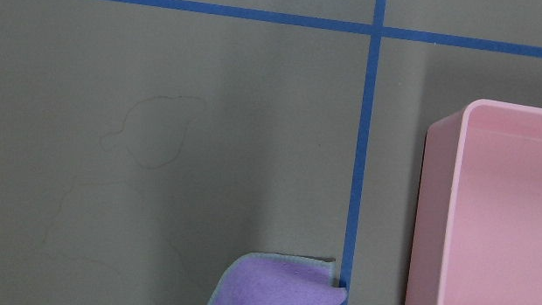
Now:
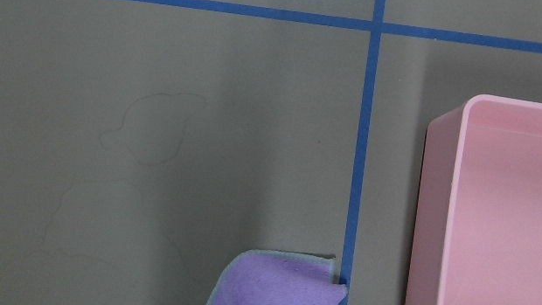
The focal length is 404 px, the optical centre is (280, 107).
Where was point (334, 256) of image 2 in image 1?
[334, 259]
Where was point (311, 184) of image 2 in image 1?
[311, 188]
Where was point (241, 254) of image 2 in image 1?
[241, 257]
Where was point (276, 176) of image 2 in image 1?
[276, 180]
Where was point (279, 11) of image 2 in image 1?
[279, 15]
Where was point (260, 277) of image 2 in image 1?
[261, 280]
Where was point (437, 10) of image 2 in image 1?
[437, 14]
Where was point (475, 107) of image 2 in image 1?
[475, 112]
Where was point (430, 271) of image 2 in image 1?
[430, 274]
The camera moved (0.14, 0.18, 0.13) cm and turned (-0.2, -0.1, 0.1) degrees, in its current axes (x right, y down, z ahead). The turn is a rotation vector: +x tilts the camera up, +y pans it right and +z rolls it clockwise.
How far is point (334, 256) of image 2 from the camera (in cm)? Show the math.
Match in image 1: (334, 259)
Lens distortion: small
Without the rotation = (334, 259) rotated by (0.2, 0.1, -0.1) degrees = (335, 257)
Parallax in x = 335 - 334 = 1 px, too small to triangulate
Estimated depth ~ 37.5 cm
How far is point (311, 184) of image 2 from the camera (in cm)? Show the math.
Match in image 1: (311, 188)
Lens distortion: small
Without the rotation = (311, 188) rotated by (0.2, 0.1, -0.1) degrees = (312, 186)
Parallax in y = 186 - 184 = 2 px, too small to triangulate
Estimated depth ~ 38.0 cm
